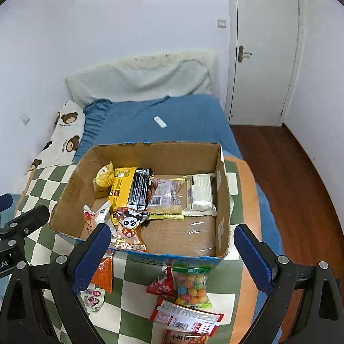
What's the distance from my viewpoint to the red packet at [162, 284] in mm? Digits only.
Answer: 263
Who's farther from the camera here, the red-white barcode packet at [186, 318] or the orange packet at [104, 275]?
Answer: orange packet
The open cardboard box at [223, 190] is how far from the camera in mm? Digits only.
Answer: 301
